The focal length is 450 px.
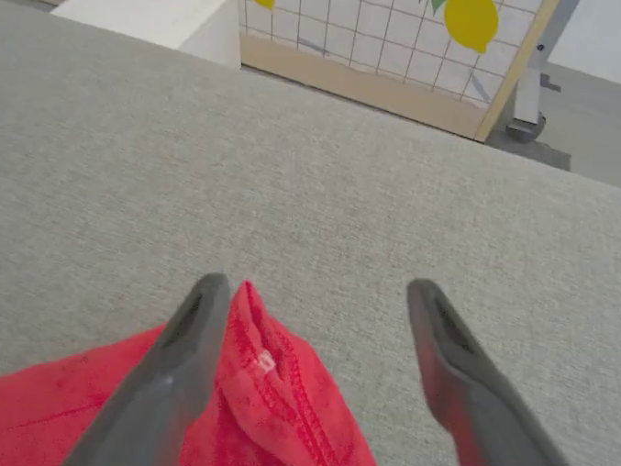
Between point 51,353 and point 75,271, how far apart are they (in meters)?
0.036

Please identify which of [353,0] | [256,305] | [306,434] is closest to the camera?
[306,434]

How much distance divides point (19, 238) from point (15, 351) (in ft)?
0.176

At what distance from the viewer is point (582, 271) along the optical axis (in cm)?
22.4

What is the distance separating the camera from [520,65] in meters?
0.692

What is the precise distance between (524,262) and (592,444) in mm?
84

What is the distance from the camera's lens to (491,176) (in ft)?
0.866

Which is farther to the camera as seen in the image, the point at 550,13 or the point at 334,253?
the point at 550,13

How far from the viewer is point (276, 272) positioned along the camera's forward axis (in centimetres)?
19.9

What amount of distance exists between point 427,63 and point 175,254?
0.662 meters

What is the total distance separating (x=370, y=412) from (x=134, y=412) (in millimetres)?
117

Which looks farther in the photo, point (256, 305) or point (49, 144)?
point (49, 144)

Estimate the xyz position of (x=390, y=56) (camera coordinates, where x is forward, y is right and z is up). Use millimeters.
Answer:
(757, 132, 290)

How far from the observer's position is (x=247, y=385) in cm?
15.7

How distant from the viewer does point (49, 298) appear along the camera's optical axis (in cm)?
17.9

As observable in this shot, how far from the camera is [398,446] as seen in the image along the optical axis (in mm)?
161

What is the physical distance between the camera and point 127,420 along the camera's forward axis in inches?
2.61

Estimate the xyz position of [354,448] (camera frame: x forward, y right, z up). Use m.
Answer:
(0.153, 0.015, -0.074)

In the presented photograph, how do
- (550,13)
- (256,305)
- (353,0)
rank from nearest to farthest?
(256,305) → (550,13) → (353,0)

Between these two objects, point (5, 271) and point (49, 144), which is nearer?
point (5, 271)

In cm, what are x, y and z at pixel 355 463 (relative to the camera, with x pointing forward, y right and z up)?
(15.0, 1.5, -7.8)

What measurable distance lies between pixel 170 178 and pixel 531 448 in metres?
0.200

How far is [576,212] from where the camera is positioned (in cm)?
25.3
